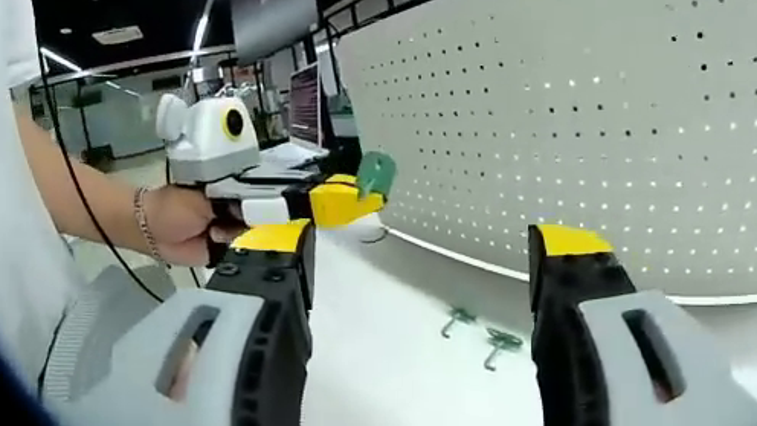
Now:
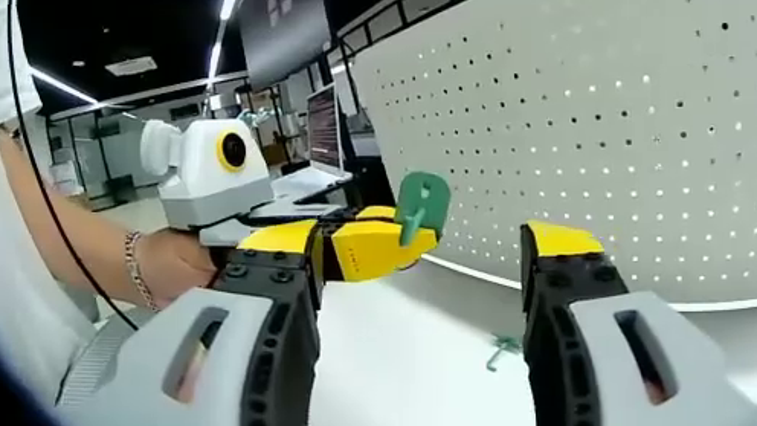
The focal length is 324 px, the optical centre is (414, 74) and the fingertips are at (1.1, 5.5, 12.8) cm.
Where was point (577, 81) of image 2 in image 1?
[557, 75]
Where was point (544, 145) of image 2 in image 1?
[520, 132]
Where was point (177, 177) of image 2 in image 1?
[187, 143]
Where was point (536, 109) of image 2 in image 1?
[515, 97]
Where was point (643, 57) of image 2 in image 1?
[620, 57]
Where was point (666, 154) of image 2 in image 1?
[636, 149]
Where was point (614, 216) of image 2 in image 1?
[584, 203]
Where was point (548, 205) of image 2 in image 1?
[521, 189]
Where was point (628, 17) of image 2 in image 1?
[609, 19]
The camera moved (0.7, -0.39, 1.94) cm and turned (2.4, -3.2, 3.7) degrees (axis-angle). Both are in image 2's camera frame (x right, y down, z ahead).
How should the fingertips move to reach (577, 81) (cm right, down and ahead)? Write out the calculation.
Same point in image 1: (557, 75)
Lens distortion: too large to triangulate
Estimated depth ≈ 26.2 cm
Right of the camera ≈ 14.5 cm
Down from the camera ≈ 0.7 cm
From the fingertips = (right, down, depth) − fingertips = (14.5, 0.7, 26.2) − (1.1, 5.5, 12.8) = (13.4, -4.8, 13.4) cm
Between the fingers? no
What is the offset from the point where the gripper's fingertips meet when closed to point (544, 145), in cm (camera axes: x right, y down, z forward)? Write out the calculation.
Same point in image 1: (520, 132)
Lens distortion: small
Corrected for the turn = (520, 132) rotated by (-2.4, 3.2, -3.7) degrees = (545, 140)
Shift in y = 140 − 145 = -5 px, too small to triangulate
Estimated depth ≈ 29.9 cm
Right of the camera ≈ 12.9 cm
Down from the camera ≈ 7.1 cm
From the fingertips = (right, down, depth) − fingertips = (12.9, 7.1, 29.9) − (1.1, 5.5, 12.8) = (11.8, 1.6, 17.1) cm
Between the fingers? no
